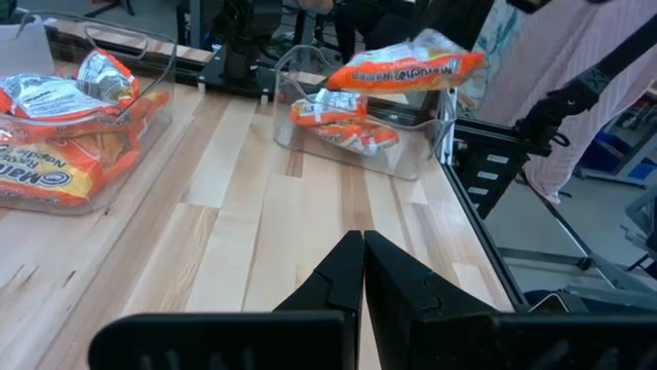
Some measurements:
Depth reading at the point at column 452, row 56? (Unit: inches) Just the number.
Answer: 12.0
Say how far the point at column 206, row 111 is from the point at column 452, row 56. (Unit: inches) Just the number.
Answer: 15.0
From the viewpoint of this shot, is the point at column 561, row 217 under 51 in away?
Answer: no
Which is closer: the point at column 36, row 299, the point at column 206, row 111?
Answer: point at column 36, row 299
